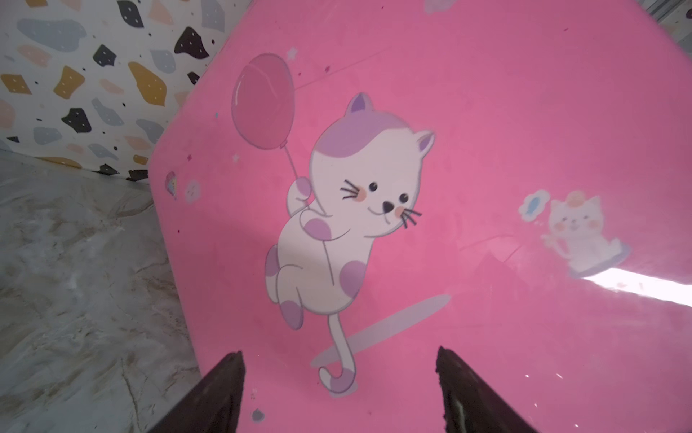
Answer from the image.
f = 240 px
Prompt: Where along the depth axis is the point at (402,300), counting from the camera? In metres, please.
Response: 0.151 metres

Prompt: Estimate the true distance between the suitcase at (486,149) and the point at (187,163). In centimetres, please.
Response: 25.2 centimetres

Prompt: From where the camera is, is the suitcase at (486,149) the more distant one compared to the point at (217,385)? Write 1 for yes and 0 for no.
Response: 1

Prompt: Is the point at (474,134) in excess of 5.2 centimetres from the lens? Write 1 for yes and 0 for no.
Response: 1

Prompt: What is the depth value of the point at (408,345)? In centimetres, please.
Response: 15.3 centimetres

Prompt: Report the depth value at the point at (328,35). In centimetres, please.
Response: 16.8 centimetres

